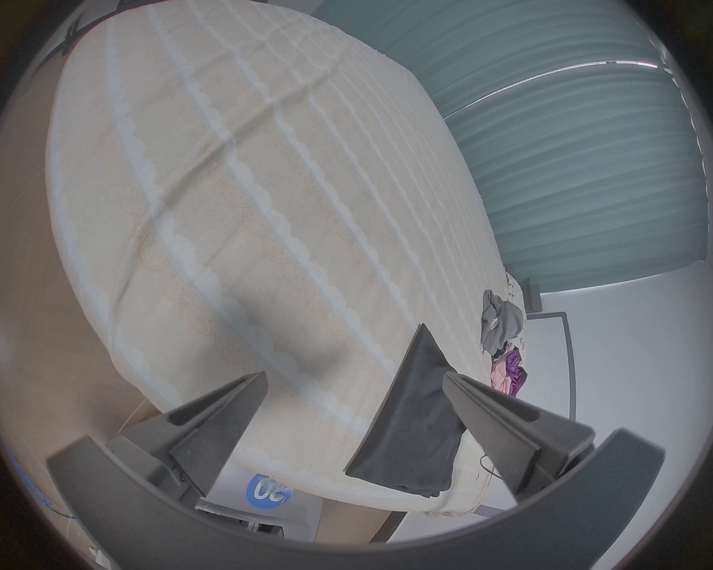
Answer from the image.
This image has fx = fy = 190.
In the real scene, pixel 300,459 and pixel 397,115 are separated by 63 cm, point to point.
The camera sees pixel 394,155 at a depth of 31 cm.
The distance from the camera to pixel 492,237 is 102 cm.
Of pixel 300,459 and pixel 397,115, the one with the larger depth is pixel 397,115.
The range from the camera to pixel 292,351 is 15 cm.
